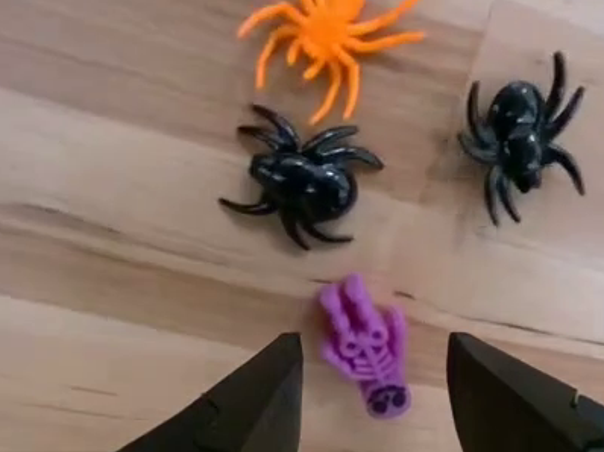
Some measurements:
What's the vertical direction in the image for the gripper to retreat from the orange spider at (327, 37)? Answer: Down.
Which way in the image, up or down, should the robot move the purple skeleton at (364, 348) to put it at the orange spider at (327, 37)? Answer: Up.
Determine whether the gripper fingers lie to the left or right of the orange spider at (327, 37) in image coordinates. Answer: Right.
